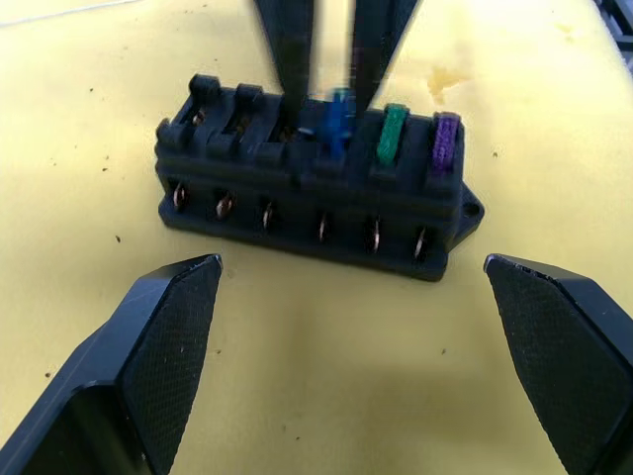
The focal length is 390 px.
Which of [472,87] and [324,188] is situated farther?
[472,87]

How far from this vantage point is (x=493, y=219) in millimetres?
136

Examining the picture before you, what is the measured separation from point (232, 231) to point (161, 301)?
0.062 m

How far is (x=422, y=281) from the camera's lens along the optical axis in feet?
0.406

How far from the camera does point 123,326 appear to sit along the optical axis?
0.063 meters

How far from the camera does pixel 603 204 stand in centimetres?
13.8

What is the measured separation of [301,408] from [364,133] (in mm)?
83

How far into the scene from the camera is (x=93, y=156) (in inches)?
6.07

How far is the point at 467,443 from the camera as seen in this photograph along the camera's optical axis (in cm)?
9.4

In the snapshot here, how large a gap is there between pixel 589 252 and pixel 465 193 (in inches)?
1.79

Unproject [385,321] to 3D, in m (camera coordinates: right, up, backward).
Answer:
(0.021, -0.024, -0.117)

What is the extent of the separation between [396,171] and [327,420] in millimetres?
71

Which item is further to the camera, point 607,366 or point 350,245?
point 350,245

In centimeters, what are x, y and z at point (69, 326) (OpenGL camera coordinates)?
(-7.4, -2.6, -11.6)

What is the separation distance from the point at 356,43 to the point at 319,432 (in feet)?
0.344

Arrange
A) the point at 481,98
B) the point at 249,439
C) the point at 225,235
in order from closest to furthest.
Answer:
the point at 249,439
the point at 225,235
the point at 481,98

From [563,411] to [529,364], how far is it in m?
0.012

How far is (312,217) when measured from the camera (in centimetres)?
12.5

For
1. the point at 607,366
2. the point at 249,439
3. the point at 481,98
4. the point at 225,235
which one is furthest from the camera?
the point at 481,98

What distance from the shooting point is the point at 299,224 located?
0.128m

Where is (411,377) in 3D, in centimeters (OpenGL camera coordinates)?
(2.7, -3.7, -10.6)

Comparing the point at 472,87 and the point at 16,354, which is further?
the point at 472,87

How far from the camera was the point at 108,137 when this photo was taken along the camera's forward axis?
160 mm
